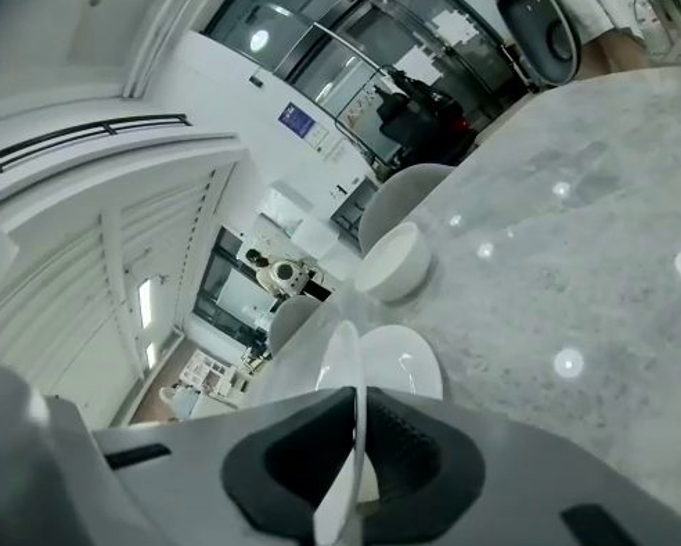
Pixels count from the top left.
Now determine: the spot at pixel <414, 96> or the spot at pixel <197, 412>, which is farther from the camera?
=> spot at pixel <414, 96>
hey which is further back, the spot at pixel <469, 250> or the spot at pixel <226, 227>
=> spot at pixel <226, 227>
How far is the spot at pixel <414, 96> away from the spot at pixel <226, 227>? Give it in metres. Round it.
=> 3.5
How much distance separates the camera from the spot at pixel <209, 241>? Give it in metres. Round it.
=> 3.8
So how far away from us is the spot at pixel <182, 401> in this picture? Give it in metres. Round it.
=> 0.4
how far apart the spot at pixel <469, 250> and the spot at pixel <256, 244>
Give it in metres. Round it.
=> 3.4
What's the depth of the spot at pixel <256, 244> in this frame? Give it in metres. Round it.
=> 3.2
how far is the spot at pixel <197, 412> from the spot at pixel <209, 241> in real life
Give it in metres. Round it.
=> 4.2
